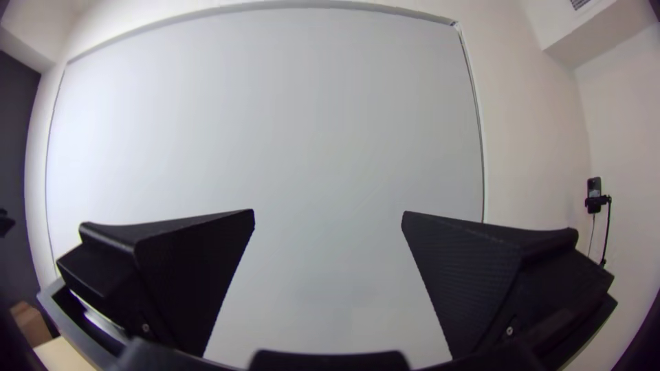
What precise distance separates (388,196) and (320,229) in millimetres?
182

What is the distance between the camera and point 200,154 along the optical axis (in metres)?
0.539

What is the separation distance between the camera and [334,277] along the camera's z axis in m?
0.536

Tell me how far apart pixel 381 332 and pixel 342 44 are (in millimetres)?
818

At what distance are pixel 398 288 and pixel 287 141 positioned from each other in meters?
0.480

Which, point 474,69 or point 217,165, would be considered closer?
point 217,165

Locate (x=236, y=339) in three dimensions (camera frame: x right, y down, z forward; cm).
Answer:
(-26.7, 52.6, 49.0)

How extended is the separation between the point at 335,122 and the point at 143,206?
0.593m

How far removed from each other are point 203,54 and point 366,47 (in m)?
0.466

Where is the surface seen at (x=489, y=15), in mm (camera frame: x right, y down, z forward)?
(633, -558, 641)

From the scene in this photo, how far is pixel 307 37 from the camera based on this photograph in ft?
1.925

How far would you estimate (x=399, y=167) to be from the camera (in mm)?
567

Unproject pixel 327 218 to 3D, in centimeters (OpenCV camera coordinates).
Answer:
(-0.3, 14.7, 54.7)

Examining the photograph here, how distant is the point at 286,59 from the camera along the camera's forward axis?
0.577 meters

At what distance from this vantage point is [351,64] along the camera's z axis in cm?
58.4

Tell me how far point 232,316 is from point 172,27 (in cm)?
92.0

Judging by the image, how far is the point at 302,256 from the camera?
1.758ft

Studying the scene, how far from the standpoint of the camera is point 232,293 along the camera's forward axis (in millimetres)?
510

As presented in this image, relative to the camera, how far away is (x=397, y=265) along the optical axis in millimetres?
549
